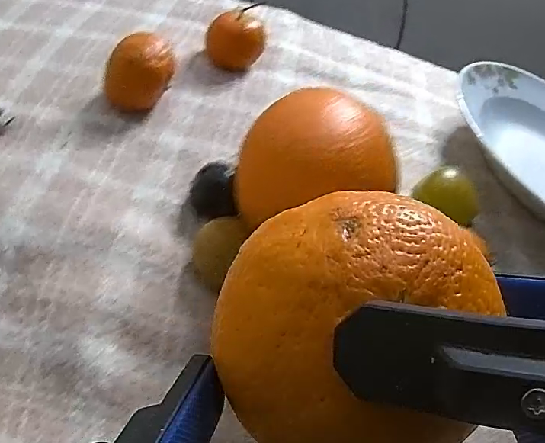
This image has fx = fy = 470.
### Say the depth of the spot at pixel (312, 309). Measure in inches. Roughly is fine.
4

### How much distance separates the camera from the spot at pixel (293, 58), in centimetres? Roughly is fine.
31

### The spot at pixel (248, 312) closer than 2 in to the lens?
No

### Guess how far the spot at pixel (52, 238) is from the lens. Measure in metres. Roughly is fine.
0.18

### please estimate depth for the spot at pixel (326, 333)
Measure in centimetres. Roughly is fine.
9

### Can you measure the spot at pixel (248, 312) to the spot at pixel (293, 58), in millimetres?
242

